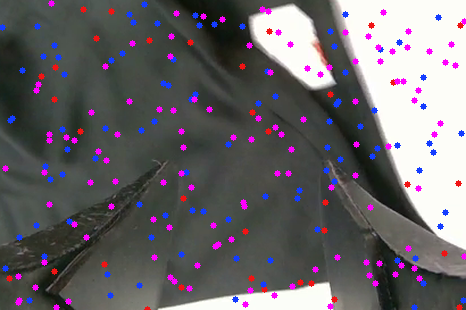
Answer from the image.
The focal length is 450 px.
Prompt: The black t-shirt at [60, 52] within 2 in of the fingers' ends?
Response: No

